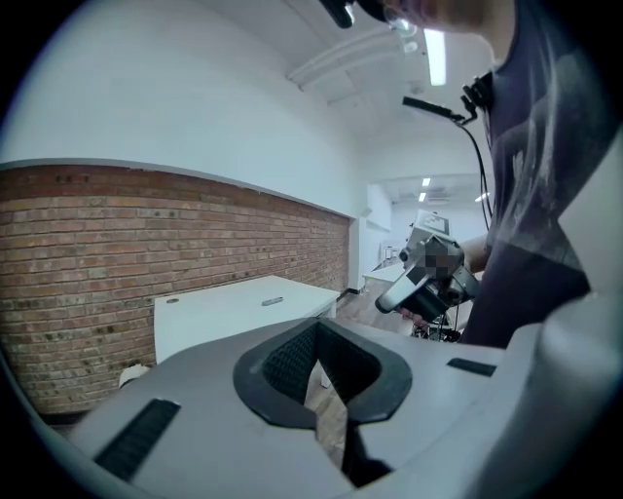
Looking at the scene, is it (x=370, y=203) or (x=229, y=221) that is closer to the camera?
(x=229, y=221)

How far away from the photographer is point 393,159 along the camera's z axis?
2.08 metres

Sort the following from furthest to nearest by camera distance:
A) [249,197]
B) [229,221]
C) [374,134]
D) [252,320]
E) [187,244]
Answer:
[374,134] > [249,197] > [229,221] > [187,244] > [252,320]

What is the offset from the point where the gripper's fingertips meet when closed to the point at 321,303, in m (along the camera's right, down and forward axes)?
(0.024, 0.204, 0.541)

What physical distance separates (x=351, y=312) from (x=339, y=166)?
206.5cm

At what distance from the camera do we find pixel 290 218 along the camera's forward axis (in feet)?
4.60

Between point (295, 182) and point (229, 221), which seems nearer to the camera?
point (229, 221)

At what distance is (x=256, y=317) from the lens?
19.72 inches

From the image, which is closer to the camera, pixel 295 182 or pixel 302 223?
pixel 295 182

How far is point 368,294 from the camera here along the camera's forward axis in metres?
2.54

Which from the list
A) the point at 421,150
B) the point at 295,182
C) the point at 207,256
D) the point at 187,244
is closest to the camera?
the point at 187,244

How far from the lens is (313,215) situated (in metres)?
1.71

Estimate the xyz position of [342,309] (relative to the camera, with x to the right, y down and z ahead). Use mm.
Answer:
(399, 899, 2026)

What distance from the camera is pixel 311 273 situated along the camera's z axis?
1.71 metres

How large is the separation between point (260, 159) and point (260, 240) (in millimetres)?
612

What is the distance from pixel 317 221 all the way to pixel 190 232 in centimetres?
134.6

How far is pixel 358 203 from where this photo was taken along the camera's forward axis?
245.3 centimetres

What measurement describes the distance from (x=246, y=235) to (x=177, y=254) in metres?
0.48

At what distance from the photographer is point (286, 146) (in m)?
1.11

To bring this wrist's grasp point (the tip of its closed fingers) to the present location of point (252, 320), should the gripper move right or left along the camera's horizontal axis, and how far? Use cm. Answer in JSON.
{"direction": "left", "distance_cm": 23.2}

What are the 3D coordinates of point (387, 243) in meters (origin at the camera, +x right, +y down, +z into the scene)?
(2.658, -0.165, 5.020)

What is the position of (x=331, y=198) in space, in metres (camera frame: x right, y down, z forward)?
(0.206, -0.609, 1.753)

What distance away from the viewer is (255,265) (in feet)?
3.61

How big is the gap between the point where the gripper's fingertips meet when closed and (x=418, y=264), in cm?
14.7

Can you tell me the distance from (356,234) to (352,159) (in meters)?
1.33

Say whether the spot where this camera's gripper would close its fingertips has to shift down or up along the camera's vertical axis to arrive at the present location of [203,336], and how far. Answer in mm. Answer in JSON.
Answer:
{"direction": "down", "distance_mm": 216}

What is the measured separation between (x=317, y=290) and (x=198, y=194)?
92.7 centimetres
